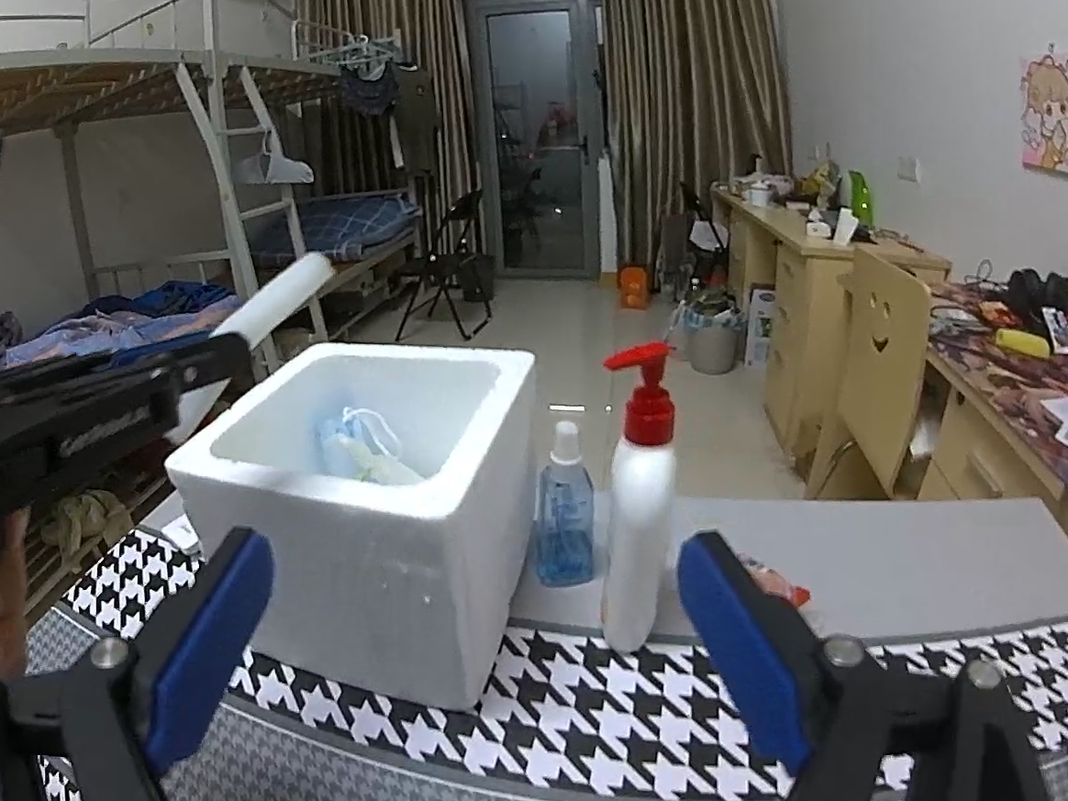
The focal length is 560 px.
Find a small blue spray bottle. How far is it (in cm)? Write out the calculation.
Location: (567, 519)
Opposite edges: (537, 503), (594, 503)
Size in the image = 594 - 537 = 57 px
True size: about 3.9 cm
Depth = focal length * true size / size in the image = 560 * 3.9 / 57 = 38.3 cm
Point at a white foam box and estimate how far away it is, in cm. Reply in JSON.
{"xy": [382, 556], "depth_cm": 24.6}
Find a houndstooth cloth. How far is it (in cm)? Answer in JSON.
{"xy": [565, 712], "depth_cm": 29.2}
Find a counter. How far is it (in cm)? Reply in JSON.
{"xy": [886, 565], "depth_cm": 34.6}
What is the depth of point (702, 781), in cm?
23.2
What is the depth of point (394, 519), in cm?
23.3
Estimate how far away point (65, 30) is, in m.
1.712
